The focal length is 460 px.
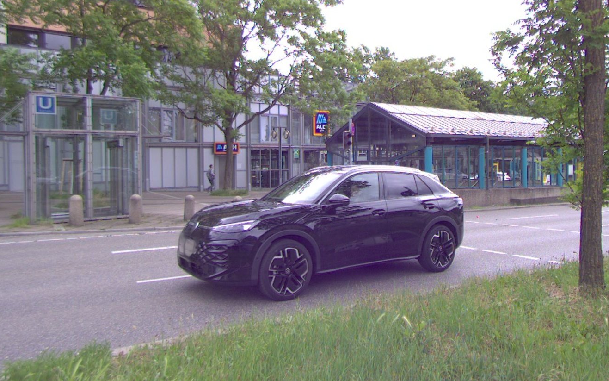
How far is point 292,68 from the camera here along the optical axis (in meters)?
25.1

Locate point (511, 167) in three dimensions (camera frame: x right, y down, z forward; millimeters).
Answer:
(10259, -1067, 21779)

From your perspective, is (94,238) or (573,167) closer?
(573,167)

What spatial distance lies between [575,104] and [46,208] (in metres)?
15.7

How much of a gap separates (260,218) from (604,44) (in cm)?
406

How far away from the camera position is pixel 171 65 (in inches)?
964

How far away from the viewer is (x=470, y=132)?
19663 millimetres

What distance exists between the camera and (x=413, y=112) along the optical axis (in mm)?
20579

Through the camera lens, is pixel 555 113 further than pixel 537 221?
No

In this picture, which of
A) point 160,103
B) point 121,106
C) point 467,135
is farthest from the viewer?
point 160,103

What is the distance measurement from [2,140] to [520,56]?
26908 mm

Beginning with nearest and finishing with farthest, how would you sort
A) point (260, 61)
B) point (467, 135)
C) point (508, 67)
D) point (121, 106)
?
point (508, 67)
point (121, 106)
point (467, 135)
point (260, 61)

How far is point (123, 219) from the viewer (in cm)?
1334

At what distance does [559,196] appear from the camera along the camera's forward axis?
4.38 m

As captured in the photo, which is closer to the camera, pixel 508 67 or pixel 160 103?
pixel 508 67

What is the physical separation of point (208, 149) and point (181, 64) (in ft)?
17.8

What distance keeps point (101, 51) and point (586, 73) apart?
15010 mm

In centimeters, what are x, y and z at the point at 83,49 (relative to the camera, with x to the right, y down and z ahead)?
(-733, -453, 1557)

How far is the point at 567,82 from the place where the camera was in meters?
4.08

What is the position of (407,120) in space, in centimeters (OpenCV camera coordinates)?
(441, -286, 1906)

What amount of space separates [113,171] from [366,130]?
11.1 metres

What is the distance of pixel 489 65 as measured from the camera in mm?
4734

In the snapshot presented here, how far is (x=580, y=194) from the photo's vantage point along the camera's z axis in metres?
4.20
